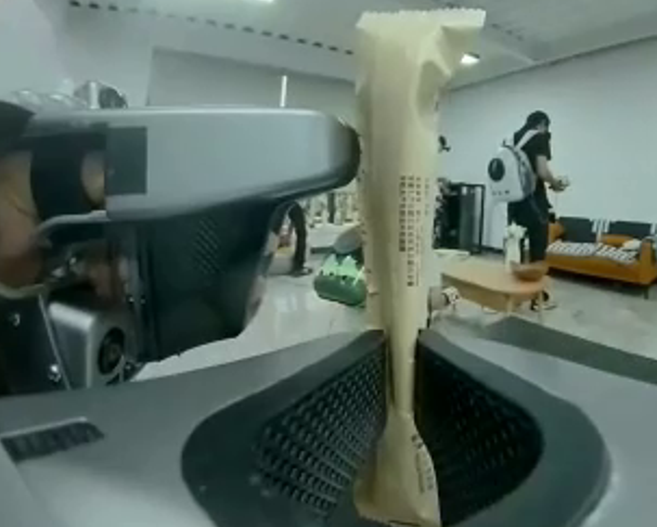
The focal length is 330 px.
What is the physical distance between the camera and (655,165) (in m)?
2.196

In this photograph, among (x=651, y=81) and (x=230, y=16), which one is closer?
(x=651, y=81)

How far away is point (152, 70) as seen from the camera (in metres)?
3.434

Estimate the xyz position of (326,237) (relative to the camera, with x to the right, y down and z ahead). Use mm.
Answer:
(-36, -361, 4710)

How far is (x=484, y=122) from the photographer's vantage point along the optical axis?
408.9 cm

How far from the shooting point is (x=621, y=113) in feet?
7.793

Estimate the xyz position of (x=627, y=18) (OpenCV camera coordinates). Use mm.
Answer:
(2980, -2322, 1781)

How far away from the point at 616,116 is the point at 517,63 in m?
1.572

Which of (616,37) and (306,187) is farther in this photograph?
(616,37)

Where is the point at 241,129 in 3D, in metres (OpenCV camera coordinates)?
(-0.025, -0.035, 0.085)

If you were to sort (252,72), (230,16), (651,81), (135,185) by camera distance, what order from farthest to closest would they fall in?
(252,72)
(230,16)
(651,81)
(135,185)

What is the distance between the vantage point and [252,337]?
2.267 meters

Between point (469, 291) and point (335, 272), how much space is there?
3.016ft

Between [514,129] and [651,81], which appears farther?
[514,129]

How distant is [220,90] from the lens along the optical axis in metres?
3.801

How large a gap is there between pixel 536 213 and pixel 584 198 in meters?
1.715

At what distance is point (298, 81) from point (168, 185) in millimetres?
4734

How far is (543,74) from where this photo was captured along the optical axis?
3093 mm

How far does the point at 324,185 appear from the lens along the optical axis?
0.098 m

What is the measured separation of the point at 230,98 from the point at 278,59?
2.707 ft

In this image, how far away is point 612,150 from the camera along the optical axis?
258.1 centimetres

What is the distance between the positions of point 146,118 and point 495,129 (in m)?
4.882

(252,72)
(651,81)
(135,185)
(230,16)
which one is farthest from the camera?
(252,72)
